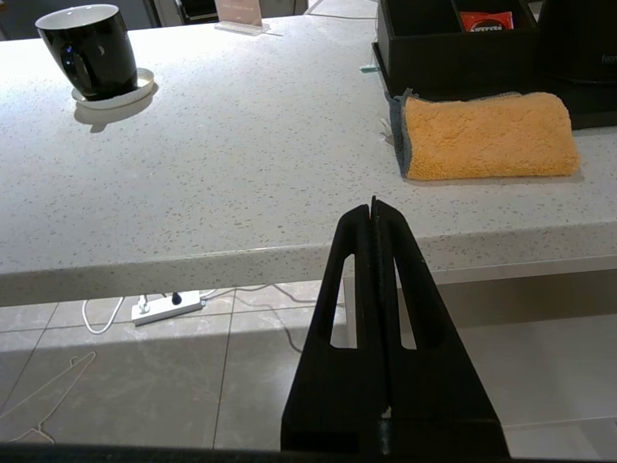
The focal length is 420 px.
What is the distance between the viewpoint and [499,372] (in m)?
0.620

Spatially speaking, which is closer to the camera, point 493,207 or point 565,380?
point 493,207

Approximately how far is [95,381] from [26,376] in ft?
0.746

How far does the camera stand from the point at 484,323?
67.7 cm

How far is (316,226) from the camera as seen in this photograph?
1.075ft

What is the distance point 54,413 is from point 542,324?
1246 mm

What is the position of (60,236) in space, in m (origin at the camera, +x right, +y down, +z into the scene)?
(-0.203, 0.004, 0.352)

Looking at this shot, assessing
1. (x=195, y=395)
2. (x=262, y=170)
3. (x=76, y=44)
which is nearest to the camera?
(x=262, y=170)

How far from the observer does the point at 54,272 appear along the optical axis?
0.325m

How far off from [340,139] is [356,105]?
0.243 ft

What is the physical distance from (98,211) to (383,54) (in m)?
0.355

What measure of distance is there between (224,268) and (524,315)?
22.59 inches

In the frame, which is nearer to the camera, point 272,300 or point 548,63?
point 548,63

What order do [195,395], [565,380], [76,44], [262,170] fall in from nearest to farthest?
1. [262,170]
2. [76,44]
3. [565,380]
4. [195,395]

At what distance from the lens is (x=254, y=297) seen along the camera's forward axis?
4.475 feet

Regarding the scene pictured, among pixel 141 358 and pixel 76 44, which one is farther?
pixel 141 358

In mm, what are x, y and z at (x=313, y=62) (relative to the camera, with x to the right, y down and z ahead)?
(8, -235, 574)

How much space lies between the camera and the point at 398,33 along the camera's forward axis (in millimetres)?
500

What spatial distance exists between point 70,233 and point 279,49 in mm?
412

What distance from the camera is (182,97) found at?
0.529m

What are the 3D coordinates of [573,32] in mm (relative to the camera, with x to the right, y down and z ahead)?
(294, -221, 434)

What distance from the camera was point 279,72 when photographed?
559 mm

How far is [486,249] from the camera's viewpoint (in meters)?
0.310
